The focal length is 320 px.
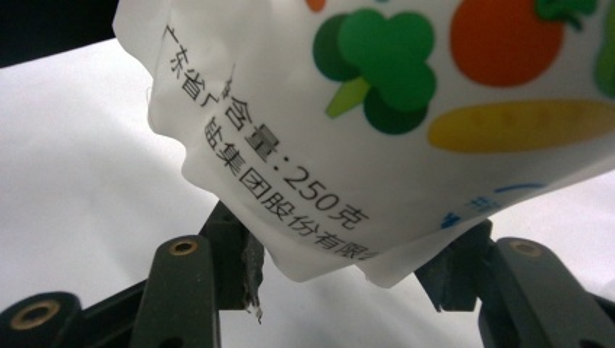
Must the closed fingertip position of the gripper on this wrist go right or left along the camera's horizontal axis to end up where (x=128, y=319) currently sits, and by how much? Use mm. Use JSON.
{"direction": "left", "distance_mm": 45}

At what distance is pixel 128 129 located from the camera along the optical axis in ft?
0.67

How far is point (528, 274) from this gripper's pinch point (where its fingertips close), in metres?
0.06

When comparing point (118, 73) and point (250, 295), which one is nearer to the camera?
point (250, 295)

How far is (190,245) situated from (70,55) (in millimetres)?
313

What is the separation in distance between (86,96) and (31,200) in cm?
10.5

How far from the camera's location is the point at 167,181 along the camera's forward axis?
0.562ft

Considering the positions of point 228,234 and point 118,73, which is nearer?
point 228,234

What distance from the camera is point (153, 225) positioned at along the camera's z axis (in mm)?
151

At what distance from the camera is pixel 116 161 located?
18.2 centimetres

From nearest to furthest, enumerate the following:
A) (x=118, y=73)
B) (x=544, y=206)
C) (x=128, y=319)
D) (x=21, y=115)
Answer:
(x=128, y=319) → (x=544, y=206) → (x=21, y=115) → (x=118, y=73)

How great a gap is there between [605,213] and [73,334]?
0.21 meters

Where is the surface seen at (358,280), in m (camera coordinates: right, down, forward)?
(0.022, 0.045, 0.132)

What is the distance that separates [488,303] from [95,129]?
0.23 metres

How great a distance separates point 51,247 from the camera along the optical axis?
14.2 cm

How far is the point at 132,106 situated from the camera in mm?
224

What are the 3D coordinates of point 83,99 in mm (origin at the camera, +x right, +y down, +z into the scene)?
(-165, -55, 231)

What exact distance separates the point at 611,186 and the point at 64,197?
0.29m

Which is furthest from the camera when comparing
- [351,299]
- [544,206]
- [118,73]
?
[118,73]

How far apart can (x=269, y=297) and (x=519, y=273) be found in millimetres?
92

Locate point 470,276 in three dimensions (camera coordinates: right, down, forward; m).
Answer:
(0.038, 0.024, 0.073)

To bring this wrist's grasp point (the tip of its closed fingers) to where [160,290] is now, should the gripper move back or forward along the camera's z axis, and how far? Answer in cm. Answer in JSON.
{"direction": "back", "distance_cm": 5.7}

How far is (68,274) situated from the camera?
0.13 meters

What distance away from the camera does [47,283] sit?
5.13 inches

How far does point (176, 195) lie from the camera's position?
0.540ft

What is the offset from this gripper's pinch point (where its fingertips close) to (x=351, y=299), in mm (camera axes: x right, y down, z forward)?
(9, 44, 14)
